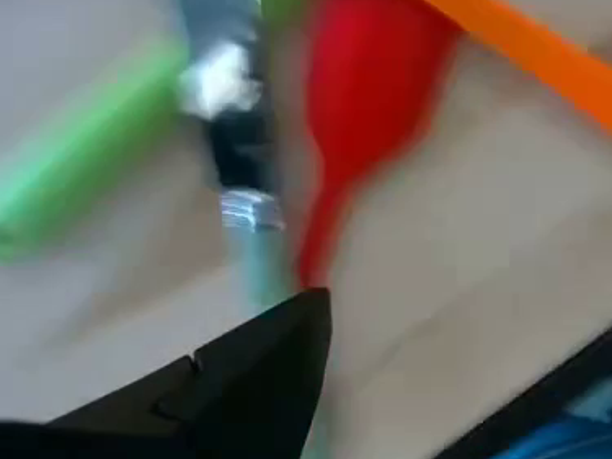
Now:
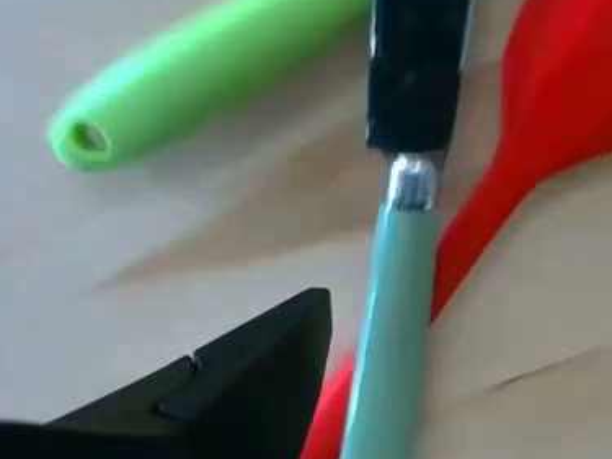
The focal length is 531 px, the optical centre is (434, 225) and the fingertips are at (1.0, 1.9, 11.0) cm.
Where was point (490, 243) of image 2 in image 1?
[341, 241]
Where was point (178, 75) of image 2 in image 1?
[56, 176]
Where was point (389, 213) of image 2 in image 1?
[253, 235]
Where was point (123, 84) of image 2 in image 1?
[14, 189]
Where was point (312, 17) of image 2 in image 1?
[142, 118]
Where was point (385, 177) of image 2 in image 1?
[240, 211]
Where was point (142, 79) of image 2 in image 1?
[29, 183]
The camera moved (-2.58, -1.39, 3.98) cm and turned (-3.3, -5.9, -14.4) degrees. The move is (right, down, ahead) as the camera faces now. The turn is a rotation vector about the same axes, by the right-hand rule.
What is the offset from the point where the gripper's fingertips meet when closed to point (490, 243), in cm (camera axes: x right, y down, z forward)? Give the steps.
Same point in image 1: (341, 241)
Lens distortion: small
With the camera's turn undone = (341, 241) rotated by (3.3, 5.9, 14.4) degrees = (399, 194)
Parallax in x = 399 − 490 = -91 px
Pixels from centre = 399 − 434 = -35 px
Depth = (focal length × move right − pixels from centre × move ahead) / parallax = (531 × (-2.58) − (-35) × 3.98) / (-91) = (-1369.98 − (-139.3)) / (-91) = -1230.68 / (-91) = 13.5 cm
Right of the camera = (x − centre x) × depth / focal length = (490 − 434) × 13.5 / 531 = 1.4 cm
Down from the camera = (y − centre y) × depth / focal length = (243 − 225) × 13.5 / 531 = 0.5 cm
From the fingertips = (right, down, depth) − fingertips = (1.4, 0.5, 13.5) − (1.0, 1.9, 11.0) = (0.4, -1.4, 2.5) cm
If I closed now, would that point be between the fingertips? no
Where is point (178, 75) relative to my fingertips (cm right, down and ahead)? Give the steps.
Same point in image 1: (56, 176)
Lens distortion: small, but the parallax is too slight for a reliable depth
Depth ≈ 10.4 cm
Right of the camera = (x − centre x) × depth / focal length = (178 − 434) × 10.4 / 531 = -5.0 cm
Down from the camera = (y − centre y) × depth / focal length = (75 − 225) × 10.4 / 531 = -2.9 cm
From the fingertips = (right, down, depth) − fingertips = (-5.0, -2.9, 10.4) − (1.0, 1.9, 11.0) = (-6.0, -4.8, -0.6) cm
If I closed now, would that point be between the fingertips? no
